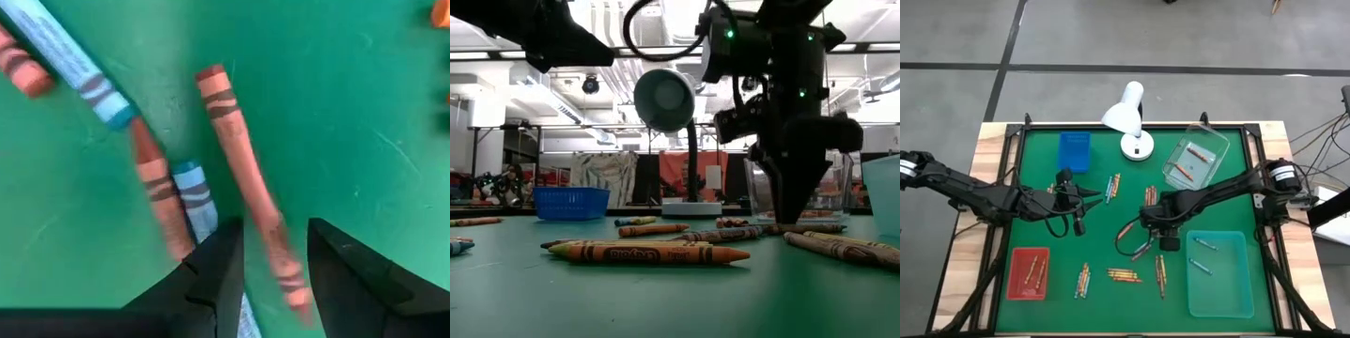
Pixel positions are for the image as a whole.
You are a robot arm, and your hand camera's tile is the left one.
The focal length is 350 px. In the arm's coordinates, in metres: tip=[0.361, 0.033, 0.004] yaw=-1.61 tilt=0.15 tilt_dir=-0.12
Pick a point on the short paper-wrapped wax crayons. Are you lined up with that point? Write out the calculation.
Short paper-wrapped wax crayons: at (251, 191)
Where the gripper would land: (282, 232)
Gap right in the picture ~ -0.010 m
Gap up in the picture ~ 0.015 m
Picture right, in the arm's axes = (cos(yaw), sin(yaw)) = (cos(-1.61), sin(-1.61)) = (-0.039, -0.999)
Picture up, in the arm's axes = (-sin(yaw), cos(yaw)) = (0.999, -0.039)
Move = gap right * picture right + gap up * picture up = -0.010 * (-0.039, -0.999) + 0.015 * (0.999, -0.039) = (0.015, 0.009) m
Goal = tip + move = (0.361, 0.033) + (0.015, 0.009) = (0.376, 0.042) m
Length of the move = sqrt(0.015**2 + 0.009**2) = 0.017 m
Lined up (within 0.02 m)? 0.017 < 0.02, so yes
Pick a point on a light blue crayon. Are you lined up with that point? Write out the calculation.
Light blue crayon: at (195, 197)
Where the gripper would land: (282, 232)
Gap right in the picture ~ -0.026 m
Gap up in the picture ~ 0.013 m
Picture right, in the arm's axes = (cos(yaw), sin(yaw)) = (cos(-1.61), sin(-1.61)) = (-0.039, -0.999)
Picture up, in the arm's axes = (-sin(yaw), cos(yaw)) = (0.999, -0.039)
Move = gap right * picture right + gap up * picture up = -0.026 * (-0.039, -0.999) + 0.013 * (0.999, -0.039) = (0.014, 0.025) m
Goal = tip + move = (0.361, 0.033) + (0.014, 0.025) = (0.375, 0.058) m
Length of the move = sqrt(0.014**2 + 0.025**2) = 0.029 m
Lined up (within 0.02 m)? 0.029 >= 0.02, so no
